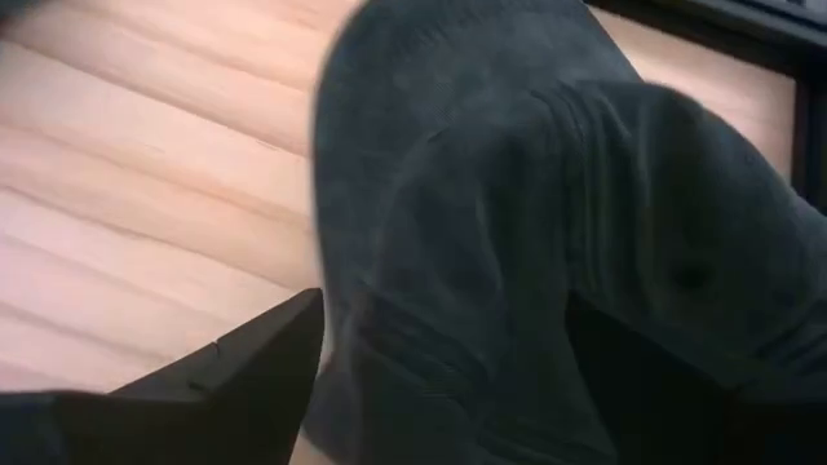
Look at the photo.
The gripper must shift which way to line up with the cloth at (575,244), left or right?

Right

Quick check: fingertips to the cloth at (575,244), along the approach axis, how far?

~1.3 inches

